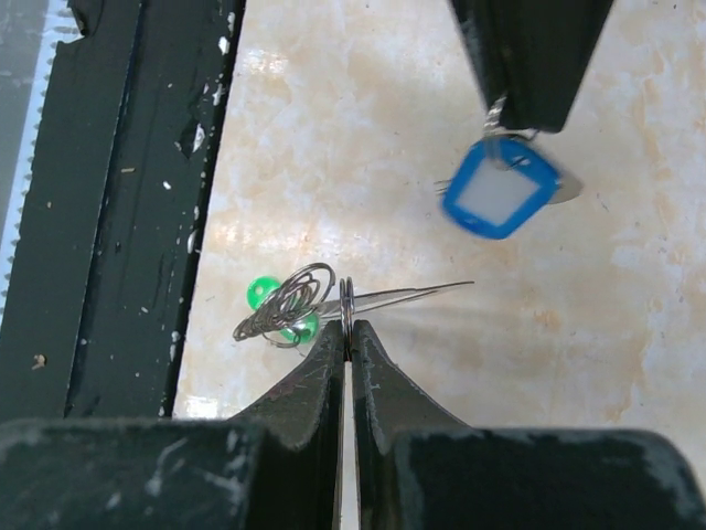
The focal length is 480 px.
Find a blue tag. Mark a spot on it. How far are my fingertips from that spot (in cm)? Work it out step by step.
Where the fingertips would meet: pixel (350, 334), depth: about 14.9 cm
Blue tag: pixel (501, 190), depth: about 11.0 cm
Ahead = object depth - fingertip depth = 11.0 - 14.9 = -3.9 cm
Right of the fingertips: about 3.6 cm
Down from the fingertips: about -3.8 cm
Straight-line distance = sqrt(ahead^2 + right^2 + down^2) = sqrt((-3.9)^2 + 3.6^2 + (-3.8)^2) = 6.5 cm
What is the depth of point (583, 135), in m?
0.271
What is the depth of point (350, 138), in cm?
28.7
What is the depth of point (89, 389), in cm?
29.1
